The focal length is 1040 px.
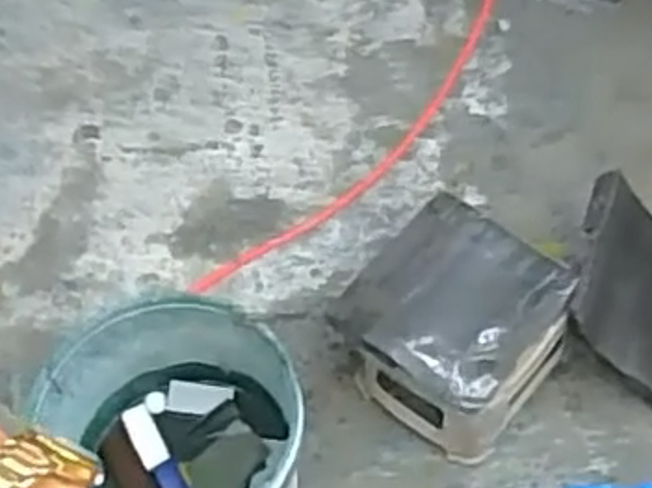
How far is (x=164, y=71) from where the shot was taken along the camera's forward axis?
1822 millimetres

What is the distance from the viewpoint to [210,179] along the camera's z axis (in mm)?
1718

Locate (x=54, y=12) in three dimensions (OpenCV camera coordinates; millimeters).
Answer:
(-491, -423, 1918)

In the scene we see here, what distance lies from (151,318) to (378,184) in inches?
21.16

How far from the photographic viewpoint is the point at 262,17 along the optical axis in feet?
6.187

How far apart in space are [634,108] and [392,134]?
1.375 feet

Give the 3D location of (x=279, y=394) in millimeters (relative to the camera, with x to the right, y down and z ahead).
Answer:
(-55, 182, 1278)

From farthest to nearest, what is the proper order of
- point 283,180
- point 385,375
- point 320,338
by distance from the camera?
point 283,180 > point 320,338 > point 385,375

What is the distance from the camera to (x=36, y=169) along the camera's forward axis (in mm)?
1721

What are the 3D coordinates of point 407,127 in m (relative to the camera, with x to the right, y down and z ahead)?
(0.138, -0.197, 1.735)

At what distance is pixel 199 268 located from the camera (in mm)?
1626

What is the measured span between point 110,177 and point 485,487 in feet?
2.565

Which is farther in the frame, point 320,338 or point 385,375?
point 320,338

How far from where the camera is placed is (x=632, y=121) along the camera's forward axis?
1743 millimetres

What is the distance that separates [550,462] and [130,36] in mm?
1043

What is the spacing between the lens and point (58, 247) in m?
1.659

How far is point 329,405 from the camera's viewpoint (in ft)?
4.925

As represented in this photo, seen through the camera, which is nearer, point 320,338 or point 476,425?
point 476,425

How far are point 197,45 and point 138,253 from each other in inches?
16.89

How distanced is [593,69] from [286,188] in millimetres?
576

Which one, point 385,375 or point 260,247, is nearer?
point 385,375

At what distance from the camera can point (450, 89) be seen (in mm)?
1760

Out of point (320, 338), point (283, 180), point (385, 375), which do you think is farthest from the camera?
point (283, 180)
